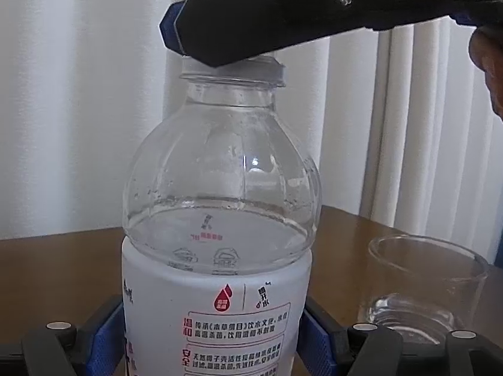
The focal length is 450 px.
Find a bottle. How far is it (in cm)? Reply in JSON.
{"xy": [222, 194], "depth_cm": 11.2}
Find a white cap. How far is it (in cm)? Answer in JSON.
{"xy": [246, 70], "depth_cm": 11.5}
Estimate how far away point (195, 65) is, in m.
0.116
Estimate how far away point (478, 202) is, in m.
1.081
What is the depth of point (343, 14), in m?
0.097
